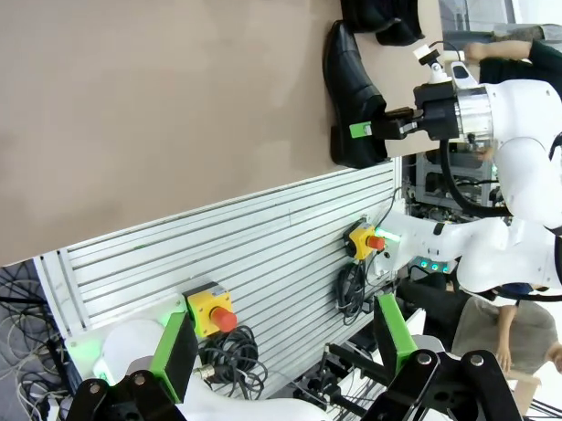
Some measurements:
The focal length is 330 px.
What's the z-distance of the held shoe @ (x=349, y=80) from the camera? 20.8 inches
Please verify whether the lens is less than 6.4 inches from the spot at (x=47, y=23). No
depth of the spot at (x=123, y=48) 12.8 inches
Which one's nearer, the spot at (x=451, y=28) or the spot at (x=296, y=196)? The spot at (x=296, y=196)
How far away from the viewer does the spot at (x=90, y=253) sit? 18.5 inches
